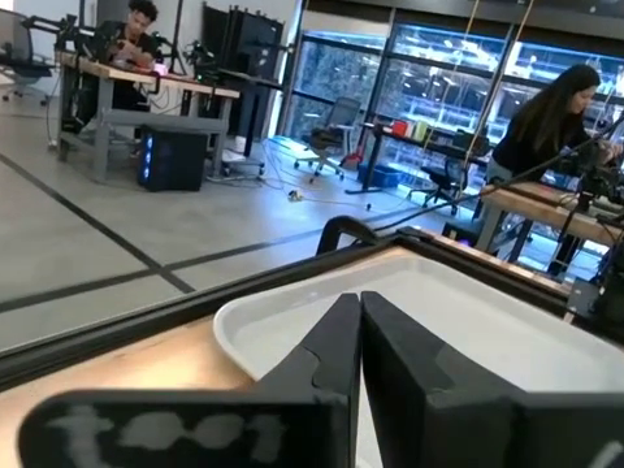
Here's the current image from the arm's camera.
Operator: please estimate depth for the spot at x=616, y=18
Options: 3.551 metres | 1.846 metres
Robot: 3.551 metres
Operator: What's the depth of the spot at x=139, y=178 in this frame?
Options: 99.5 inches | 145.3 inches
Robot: 145.3 inches
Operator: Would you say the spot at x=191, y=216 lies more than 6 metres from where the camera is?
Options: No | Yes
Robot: No
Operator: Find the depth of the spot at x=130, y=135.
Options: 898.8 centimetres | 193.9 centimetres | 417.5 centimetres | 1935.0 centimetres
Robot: 417.5 centimetres
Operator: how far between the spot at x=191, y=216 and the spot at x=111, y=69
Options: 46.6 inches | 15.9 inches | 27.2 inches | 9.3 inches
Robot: 46.6 inches
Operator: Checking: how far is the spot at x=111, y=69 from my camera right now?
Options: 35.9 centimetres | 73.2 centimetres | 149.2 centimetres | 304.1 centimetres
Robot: 304.1 centimetres
